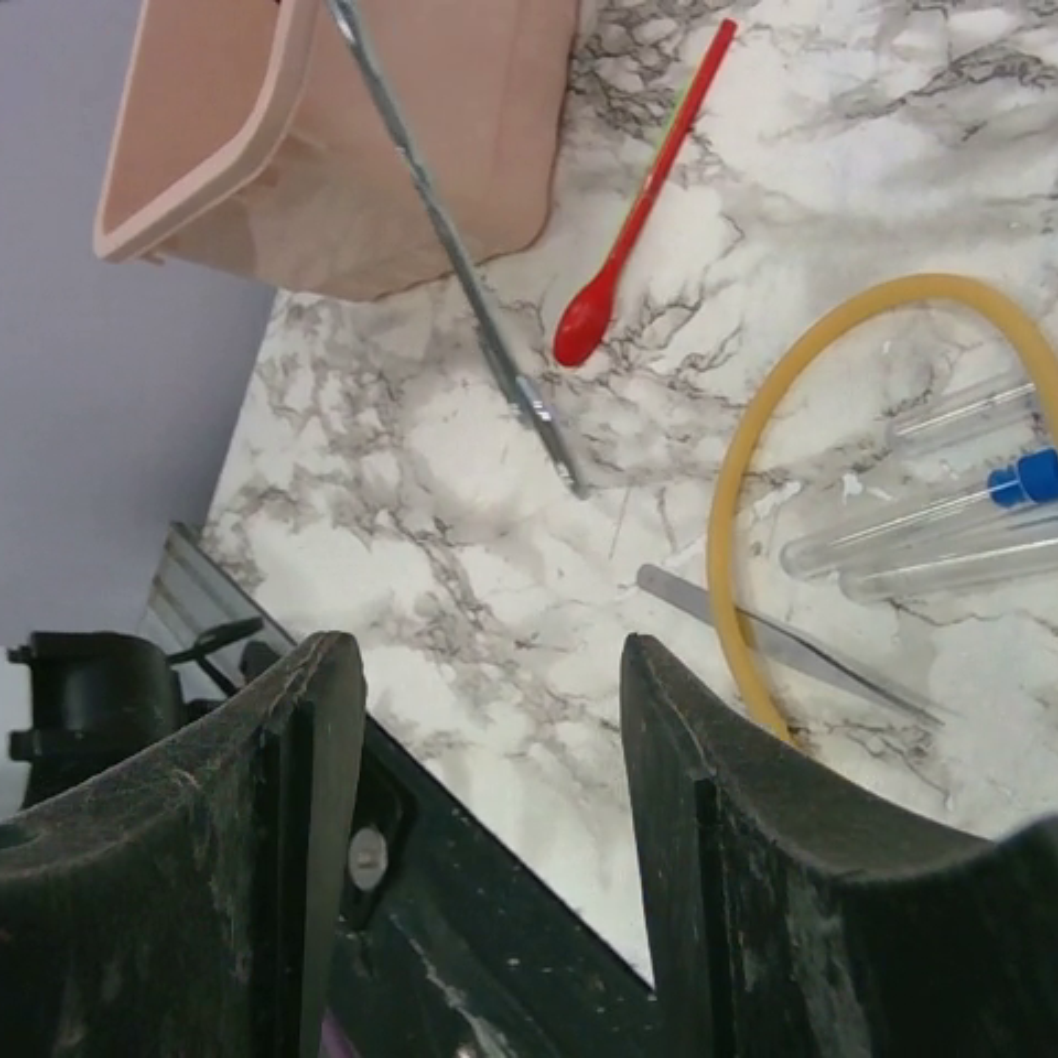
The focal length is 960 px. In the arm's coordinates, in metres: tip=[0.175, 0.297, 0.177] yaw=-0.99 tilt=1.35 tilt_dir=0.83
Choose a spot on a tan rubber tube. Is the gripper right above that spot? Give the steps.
Tan rubber tube: pixel (922, 287)
Where the gripper would land: (976, 750)
Error right in the picture ≈ 0.014 m (as if seen from straight overhead; perspective puts the point's pixel left of the landing spot)
Error up in the picture ≈ 0.129 m
Picture right, in the arm's axes = (cos(yaw), sin(yaw)) = (cos(-0.99), sin(-0.99)) = (0.549, -0.836)
Picture up, in the arm's axes = (-sin(yaw), cos(yaw)) = (0.836, 0.549)
Move = error right × picture right + error up × picture up = 0.014 × (0.549, -0.836) + 0.129 × (0.836, 0.549) = (0.116, 0.059) m
Goal = tip + move = (0.175, 0.297) + (0.116, 0.059) = (0.291, 0.356) m
Length of the move = √(0.116² + 0.059²) = 0.130 m
Lined up (within 0.02 m)? 0.130 ≥ 0.02, so no
